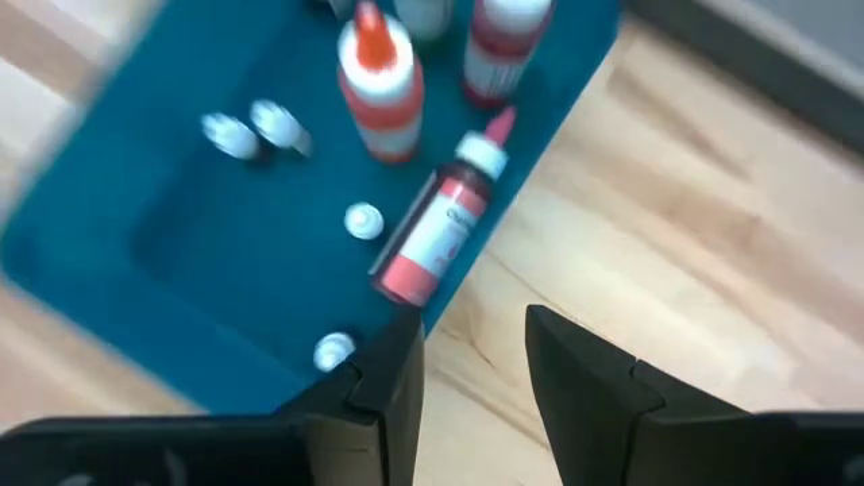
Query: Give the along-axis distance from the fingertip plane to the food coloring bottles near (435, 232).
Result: Still 10.5 centimetres.
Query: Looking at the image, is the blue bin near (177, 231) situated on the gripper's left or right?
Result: That's left.
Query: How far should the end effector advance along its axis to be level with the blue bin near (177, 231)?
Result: 13.9 centimetres more.
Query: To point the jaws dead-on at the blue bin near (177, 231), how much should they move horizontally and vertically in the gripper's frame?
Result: It's 15.7 centimetres left and 2.4 centimetres down.
